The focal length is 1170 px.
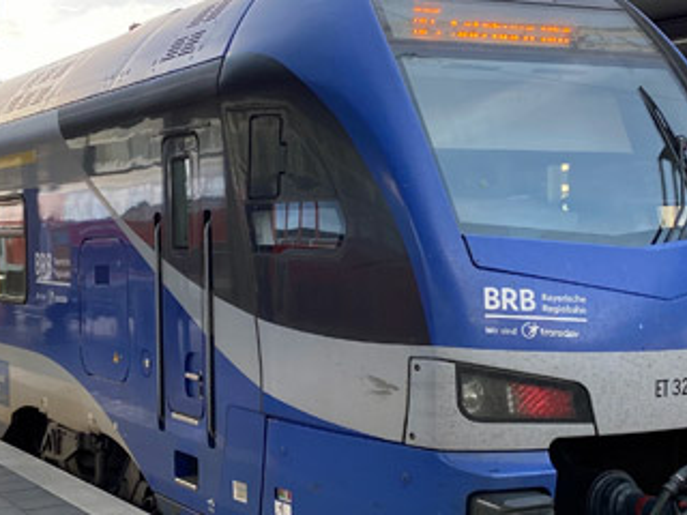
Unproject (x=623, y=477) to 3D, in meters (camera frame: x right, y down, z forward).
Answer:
(1.10, 0.87, 4.69)

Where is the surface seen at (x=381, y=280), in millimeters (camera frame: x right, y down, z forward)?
(139, 85, 4427)

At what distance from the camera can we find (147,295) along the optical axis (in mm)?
5883

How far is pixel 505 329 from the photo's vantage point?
4306 mm

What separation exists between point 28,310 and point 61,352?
66cm

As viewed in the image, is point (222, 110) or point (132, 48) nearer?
point (222, 110)

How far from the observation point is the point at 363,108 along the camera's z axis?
4529 millimetres

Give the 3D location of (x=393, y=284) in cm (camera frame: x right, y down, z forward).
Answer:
(19, 10, 437)

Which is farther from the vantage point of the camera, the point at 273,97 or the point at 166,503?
the point at 166,503

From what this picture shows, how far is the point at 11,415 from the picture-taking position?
8.04 metres

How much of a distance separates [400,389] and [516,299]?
54 cm

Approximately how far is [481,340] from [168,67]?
2.46m

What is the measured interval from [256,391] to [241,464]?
1.16ft

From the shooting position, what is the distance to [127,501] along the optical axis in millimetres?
6566

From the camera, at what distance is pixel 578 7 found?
17.4 ft

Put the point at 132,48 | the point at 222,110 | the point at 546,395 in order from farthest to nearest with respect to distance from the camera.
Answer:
the point at 132,48, the point at 222,110, the point at 546,395

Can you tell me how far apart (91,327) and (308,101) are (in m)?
2.49

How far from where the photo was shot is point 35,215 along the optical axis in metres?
7.32

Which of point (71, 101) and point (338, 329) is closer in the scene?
point (338, 329)

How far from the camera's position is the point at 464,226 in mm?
4431

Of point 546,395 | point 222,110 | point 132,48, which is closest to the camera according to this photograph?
point 546,395

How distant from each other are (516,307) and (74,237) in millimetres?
3329

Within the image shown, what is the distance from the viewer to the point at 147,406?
5911 mm
